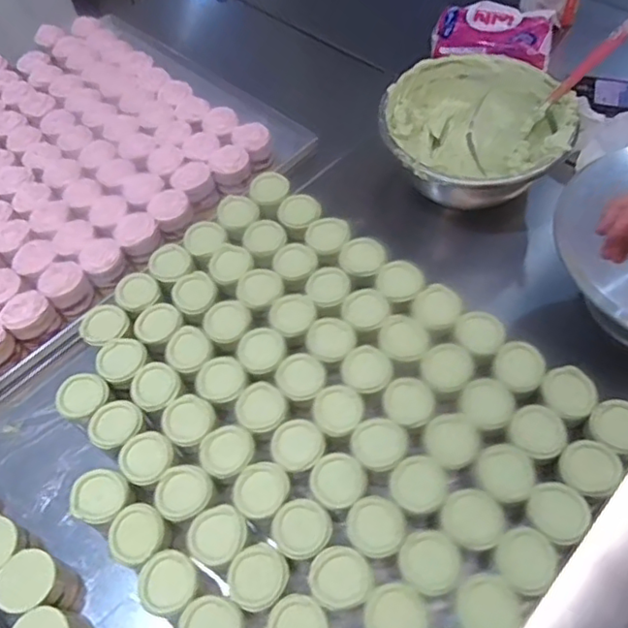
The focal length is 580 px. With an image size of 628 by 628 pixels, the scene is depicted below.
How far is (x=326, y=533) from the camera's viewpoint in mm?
570

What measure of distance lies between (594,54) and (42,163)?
799mm

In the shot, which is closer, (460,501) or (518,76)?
(460,501)

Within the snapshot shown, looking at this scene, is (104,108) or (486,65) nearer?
(486,65)

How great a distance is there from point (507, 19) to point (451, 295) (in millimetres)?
535

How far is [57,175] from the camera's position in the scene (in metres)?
0.872

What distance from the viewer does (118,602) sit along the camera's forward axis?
615 mm

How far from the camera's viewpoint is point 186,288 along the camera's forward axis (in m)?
0.733

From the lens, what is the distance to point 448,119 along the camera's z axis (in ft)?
2.983

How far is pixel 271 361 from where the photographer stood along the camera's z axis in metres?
0.684

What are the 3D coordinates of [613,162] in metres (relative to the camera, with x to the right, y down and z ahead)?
(0.368, -0.186, 0.717)

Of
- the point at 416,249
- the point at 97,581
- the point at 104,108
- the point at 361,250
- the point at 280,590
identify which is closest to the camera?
the point at 280,590

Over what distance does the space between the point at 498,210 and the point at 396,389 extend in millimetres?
358

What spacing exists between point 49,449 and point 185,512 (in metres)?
0.214

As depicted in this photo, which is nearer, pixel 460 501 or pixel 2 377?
pixel 460 501

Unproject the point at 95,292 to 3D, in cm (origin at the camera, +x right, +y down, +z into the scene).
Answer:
(-30.0, -3.0, 80.1)

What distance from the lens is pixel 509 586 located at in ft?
1.745

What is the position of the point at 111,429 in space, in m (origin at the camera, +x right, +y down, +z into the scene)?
(-0.223, 0.128, 0.645)

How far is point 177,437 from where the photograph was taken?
0.633m

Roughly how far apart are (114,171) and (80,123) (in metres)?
0.141

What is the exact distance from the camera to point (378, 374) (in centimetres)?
66.4

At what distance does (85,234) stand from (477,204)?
55.3cm

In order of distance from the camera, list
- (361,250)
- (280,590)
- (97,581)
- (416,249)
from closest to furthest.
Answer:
(280,590) < (97,581) < (361,250) < (416,249)
